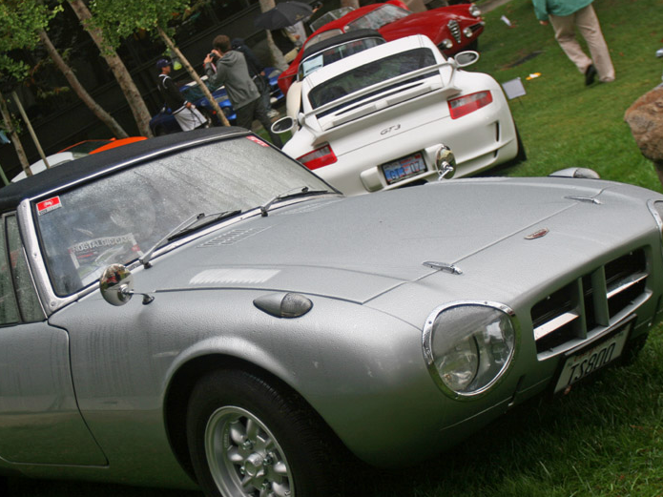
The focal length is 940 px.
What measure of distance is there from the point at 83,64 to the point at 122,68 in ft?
20.7

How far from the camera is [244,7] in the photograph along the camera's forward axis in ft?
96.7

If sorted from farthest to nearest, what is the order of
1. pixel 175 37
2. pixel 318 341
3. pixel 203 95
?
pixel 175 37
pixel 203 95
pixel 318 341

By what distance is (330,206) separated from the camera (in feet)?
13.7

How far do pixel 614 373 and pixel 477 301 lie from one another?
5.06 feet

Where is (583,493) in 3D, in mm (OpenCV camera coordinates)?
(840, 819, 3191)

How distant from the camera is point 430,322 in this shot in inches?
110

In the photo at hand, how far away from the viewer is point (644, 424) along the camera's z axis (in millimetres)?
3575

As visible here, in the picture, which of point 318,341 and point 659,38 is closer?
point 318,341

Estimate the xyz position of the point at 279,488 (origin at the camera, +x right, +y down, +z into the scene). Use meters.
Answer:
(-0.17, 0.81, 3.16)

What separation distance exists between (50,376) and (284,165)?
1.68 m

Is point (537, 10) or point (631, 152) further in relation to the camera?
point (537, 10)

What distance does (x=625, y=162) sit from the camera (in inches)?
298

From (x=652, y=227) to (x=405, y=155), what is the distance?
4587mm

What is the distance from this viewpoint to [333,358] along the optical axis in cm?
279

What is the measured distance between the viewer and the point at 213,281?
3315 mm

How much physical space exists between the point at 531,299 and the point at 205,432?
1.19 m

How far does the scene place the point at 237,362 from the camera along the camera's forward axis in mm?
3068

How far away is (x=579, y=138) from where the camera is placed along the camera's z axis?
9004mm

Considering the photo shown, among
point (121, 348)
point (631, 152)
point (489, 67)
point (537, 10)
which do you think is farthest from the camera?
point (489, 67)

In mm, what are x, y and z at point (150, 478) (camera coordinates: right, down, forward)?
(-702, 891, 3625)

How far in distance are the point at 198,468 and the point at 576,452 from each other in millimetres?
1364

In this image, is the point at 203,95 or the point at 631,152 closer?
the point at 631,152
